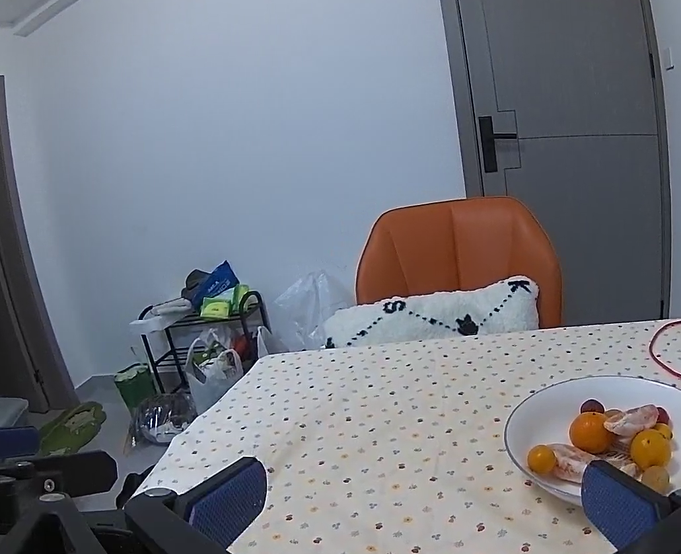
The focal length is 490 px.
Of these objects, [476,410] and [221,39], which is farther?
[221,39]

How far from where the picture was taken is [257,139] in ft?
7.246

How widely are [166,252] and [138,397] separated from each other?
75.2 cm

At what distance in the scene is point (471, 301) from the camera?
108.5 centimetres

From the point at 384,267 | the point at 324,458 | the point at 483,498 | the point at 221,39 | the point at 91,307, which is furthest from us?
the point at 91,307

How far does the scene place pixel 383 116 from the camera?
204.8cm

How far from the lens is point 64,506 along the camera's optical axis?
0.076m

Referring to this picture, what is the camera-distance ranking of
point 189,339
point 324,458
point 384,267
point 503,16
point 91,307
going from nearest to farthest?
point 324,458 → point 384,267 → point 503,16 → point 189,339 → point 91,307

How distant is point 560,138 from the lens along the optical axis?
187.1cm

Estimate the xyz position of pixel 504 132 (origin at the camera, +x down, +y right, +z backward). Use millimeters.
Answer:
(-622, 664, -1929)

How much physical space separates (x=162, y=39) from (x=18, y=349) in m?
2.036

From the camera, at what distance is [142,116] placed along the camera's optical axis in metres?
2.317

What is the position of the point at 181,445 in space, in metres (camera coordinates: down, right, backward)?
(0.210, -0.213, -0.593)

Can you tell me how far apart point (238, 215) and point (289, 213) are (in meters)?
0.265

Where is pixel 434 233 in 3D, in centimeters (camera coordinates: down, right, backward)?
(-11.1, 23.1, -120.5)

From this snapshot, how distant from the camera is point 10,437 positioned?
0.244 metres

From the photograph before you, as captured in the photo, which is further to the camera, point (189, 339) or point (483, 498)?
point (189, 339)

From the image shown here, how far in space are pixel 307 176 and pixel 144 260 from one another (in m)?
1.022

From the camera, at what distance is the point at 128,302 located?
263.4cm

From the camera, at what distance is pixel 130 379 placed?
2.321 metres

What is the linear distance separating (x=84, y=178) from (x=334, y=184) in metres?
1.476

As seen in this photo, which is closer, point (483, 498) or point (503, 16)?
point (483, 498)

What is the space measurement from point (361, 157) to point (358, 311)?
1179mm
